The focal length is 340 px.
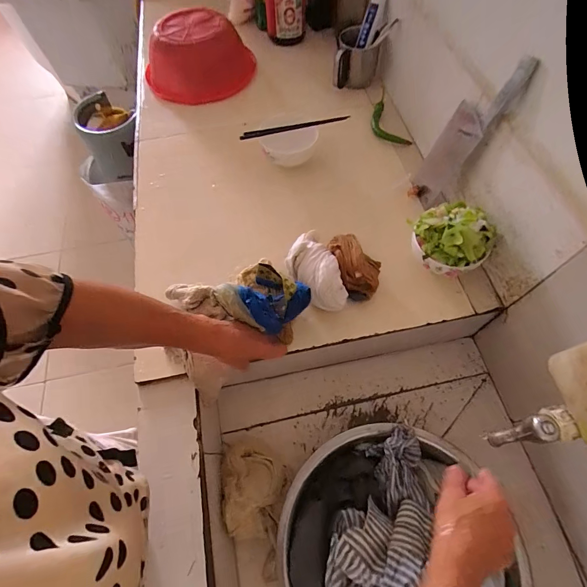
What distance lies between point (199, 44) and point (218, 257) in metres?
0.584

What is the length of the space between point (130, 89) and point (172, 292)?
1.748m

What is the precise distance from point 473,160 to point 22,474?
71.1cm

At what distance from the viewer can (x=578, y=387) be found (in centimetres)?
39.1

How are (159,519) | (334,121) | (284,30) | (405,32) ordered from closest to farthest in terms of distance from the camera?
(159,519) < (334,121) < (405,32) < (284,30)

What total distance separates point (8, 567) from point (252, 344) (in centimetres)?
37.0

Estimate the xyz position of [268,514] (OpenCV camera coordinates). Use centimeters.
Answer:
(-4.1, 37.0, 56.2)

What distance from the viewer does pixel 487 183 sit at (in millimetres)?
590

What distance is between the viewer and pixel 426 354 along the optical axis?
2.266ft

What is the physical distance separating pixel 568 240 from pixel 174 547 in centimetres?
68.9

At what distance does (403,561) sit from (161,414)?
1.323ft

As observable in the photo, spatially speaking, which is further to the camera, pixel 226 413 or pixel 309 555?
pixel 226 413

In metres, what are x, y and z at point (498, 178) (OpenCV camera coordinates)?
(0.344, -0.193, 0.565)

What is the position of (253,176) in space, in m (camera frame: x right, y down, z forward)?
(-0.090, -0.264, 0.757)

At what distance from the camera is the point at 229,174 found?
755 mm

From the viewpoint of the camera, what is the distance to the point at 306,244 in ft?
1.896

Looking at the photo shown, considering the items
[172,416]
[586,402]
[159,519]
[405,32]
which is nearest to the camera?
[586,402]

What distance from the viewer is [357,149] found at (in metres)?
0.757

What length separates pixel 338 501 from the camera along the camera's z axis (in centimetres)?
52.8

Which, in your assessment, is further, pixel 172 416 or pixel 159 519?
pixel 172 416

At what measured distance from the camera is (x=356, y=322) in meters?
0.595

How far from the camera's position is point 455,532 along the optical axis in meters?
0.333

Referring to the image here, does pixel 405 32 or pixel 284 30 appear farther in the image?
pixel 284 30
